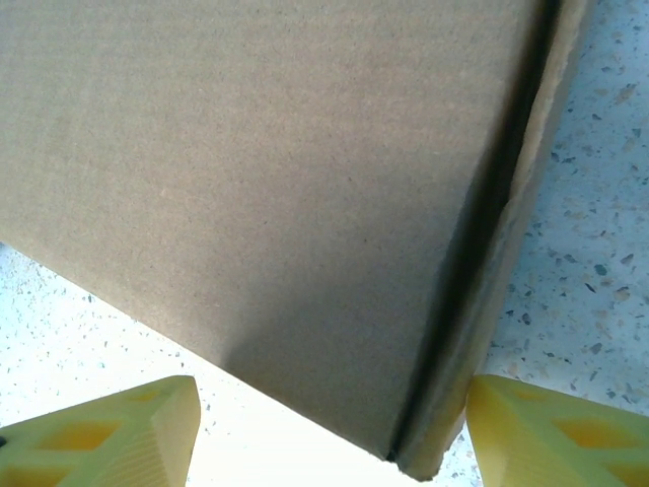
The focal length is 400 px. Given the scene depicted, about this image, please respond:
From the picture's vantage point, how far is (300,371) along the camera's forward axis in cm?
8.6

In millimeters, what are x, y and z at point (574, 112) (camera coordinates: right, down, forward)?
(76, -41, 120)

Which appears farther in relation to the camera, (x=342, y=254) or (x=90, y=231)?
(x=90, y=231)

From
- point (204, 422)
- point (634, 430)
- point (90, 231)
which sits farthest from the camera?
point (204, 422)

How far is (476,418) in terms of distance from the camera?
88mm

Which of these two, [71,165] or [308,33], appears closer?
[308,33]

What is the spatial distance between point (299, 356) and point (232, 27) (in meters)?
0.092

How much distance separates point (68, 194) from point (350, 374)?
118 millimetres

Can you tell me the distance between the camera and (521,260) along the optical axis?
123 millimetres

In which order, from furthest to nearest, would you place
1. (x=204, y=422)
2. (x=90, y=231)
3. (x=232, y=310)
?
1. (x=204, y=422)
2. (x=90, y=231)
3. (x=232, y=310)

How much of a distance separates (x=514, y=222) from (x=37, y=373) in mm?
284

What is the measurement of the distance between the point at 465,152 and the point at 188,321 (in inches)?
3.11

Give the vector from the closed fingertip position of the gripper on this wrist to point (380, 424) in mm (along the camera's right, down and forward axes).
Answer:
(9, 0, -16)

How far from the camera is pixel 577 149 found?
0.118 m

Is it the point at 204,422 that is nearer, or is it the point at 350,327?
the point at 350,327

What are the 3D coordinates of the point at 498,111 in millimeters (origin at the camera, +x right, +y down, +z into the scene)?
(33, -26, 76)

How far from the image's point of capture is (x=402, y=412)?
3.01 inches

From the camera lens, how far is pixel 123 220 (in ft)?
0.395

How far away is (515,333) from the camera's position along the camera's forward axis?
12.1cm

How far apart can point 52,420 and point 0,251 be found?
283 mm

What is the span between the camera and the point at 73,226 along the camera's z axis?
132 millimetres

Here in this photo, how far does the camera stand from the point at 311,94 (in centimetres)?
9.7

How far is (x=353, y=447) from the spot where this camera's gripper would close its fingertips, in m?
0.062

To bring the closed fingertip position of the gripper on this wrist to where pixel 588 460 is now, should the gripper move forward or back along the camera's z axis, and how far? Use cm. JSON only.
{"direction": "back", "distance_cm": 3.6}

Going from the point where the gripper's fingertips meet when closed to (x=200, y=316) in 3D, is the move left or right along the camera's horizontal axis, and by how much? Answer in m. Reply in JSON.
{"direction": "left", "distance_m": 0.034}

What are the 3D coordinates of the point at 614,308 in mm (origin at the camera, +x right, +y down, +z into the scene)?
(81, 17, 110)

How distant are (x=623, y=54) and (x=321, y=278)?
0.112 metres
